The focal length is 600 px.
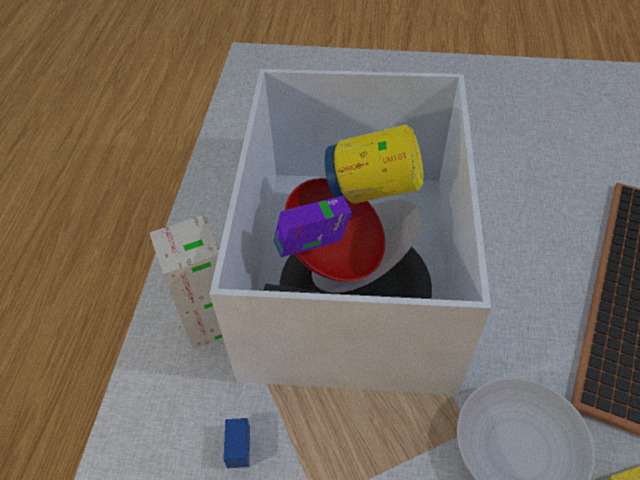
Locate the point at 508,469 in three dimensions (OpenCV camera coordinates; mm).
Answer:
(231, 282, 737)

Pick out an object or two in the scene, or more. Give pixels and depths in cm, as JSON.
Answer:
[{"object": "jar", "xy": [374, 165], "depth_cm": 77.8}, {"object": "block", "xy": [237, 443], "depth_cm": 73.6}]

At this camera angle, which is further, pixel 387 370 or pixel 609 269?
pixel 609 269

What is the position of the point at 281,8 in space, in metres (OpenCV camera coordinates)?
(-0.177, -1.067, 2.766)

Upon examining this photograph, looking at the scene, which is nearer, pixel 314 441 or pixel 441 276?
pixel 314 441

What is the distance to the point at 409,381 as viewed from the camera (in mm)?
780

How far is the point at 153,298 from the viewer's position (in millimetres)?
910

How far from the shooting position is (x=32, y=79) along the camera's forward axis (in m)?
2.480

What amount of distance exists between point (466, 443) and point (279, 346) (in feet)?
0.853

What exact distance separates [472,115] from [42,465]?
1.317m

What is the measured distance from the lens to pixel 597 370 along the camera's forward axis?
80.1cm

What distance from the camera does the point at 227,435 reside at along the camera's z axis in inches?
29.22

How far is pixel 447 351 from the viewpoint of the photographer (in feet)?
2.329

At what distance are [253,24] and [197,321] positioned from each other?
2.173 m

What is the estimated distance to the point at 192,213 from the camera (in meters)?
1.014

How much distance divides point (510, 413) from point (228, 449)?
363 millimetres

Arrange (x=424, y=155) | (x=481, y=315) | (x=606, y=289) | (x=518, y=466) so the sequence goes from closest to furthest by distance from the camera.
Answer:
(x=481, y=315), (x=518, y=466), (x=606, y=289), (x=424, y=155)

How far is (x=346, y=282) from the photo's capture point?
84.9 cm
